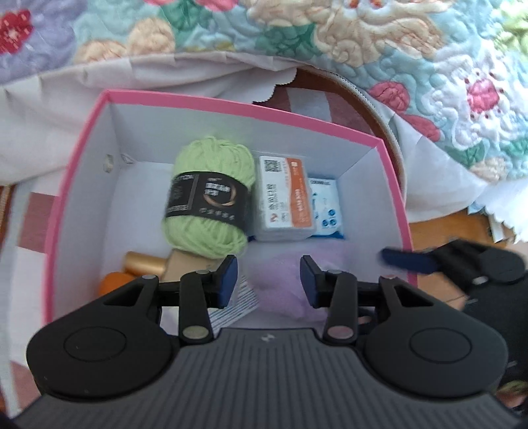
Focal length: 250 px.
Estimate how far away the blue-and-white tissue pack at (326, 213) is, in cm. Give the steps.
True size ≈ 7.1 cm
Edges: (323, 178), (328, 237)
Size in the image = √((328 − 323)² + (237 − 178)²) = 59 px
Distance = focal length × true size / size in the image = 250 × 7.1 / 59 = 30.1 cm
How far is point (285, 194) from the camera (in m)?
0.24
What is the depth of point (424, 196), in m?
0.29
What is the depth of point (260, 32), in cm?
17.9
